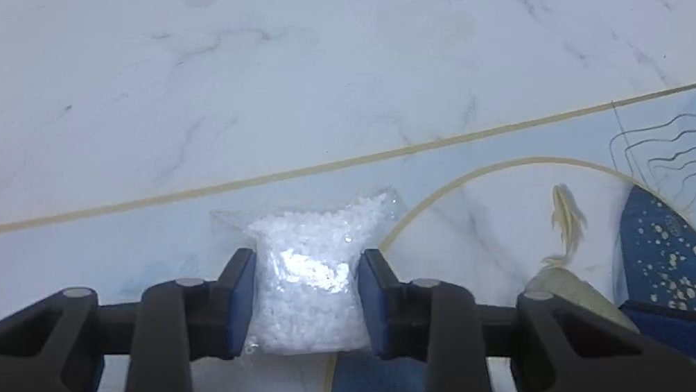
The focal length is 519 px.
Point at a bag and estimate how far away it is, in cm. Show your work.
Position in the image: (306, 277)
Opposite edges: (319, 208), (328, 353)
Span in pixels = √((328 − 319)² + (353 − 208)²) = 145 px
Actual span ≈ 4.7 cm
Depth = focal length × actual span / span in pixels = 519 × 4.7 / 145 = 16.8 cm
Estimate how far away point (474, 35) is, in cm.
30.4
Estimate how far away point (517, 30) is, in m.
0.31
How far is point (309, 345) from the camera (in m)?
0.15
